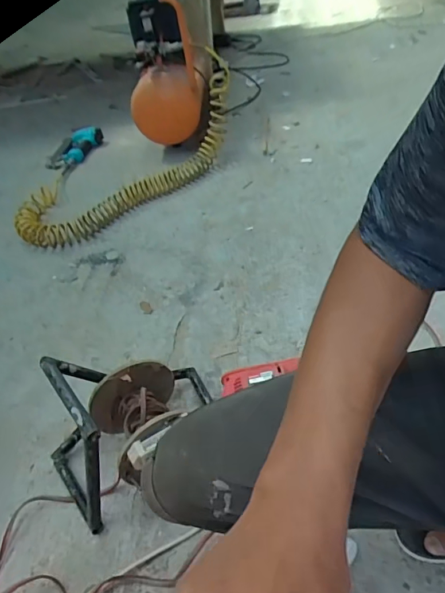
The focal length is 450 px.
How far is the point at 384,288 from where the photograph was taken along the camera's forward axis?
335mm

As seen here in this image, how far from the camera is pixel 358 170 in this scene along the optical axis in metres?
1.365

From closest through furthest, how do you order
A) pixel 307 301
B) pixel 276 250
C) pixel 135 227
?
1. pixel 307 301
2. pixel 276 250
3. pixel 135 227

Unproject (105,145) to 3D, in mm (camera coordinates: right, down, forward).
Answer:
(-423, -546, 1619)

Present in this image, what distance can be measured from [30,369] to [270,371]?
1.670 feet

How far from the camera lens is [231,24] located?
2329 millimetres

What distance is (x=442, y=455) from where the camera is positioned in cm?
40.8

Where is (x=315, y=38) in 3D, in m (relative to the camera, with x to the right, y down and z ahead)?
(0.475, -1.313, 2.284)

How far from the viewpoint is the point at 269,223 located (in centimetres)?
121.0

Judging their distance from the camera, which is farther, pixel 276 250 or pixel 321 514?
pixel 276 250

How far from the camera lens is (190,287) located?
3.492 ft

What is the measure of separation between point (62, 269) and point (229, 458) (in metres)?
0.864

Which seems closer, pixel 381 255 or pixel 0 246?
pixel 381 255

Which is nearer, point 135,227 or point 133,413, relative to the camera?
point 133,413

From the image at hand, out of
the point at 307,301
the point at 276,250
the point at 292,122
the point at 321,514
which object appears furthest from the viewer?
the point at 292,122

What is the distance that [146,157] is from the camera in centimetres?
157.3

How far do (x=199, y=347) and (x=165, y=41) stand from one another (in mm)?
878

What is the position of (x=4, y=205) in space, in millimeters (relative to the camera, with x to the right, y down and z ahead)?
(-688, -288, 1414)

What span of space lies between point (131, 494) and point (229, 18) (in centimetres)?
248.1

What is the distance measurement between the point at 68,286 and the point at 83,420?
0.608m

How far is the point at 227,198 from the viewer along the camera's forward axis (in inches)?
52.09

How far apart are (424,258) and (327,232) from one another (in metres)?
0.856

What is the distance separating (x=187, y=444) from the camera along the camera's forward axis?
0.447 meters
